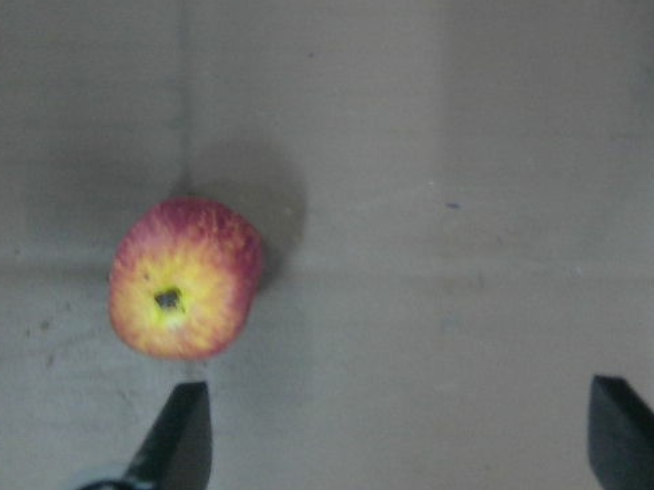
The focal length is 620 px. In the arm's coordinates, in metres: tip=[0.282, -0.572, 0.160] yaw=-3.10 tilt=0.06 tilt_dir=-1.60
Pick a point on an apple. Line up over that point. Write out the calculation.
Apple: pixel (188, 267)
Where the gripper would land: (373, 265)
Offset right in the image ≈ -0.077 m
Offset up in the image ≈ 0.014 m
Image right, in the arm's axes = (cos(yaw), sin(yaw)) = (cos(-3.10), sin(-3.10)) = (-0.999, -0.042)
Image up, in the arm's axes = (-sin(yaw), cos(yaw)) = (0.042, -0.999)
Move = offset right × image right + offset up × image up = -0.077 × (-0.999, -0.042) + 0.014 × (0.042, -0.999) = (0.078, -0.011) m
Target = tip + move = (0.282, -0.572) + (0.078, -0.011) = (0.360, -0.583) m
Distance to move = √(0.078² + (-0.011)²) = 0.079 m
Lined up before the move (within 0.02 m)? 0.079 ≥ 0.02, so no
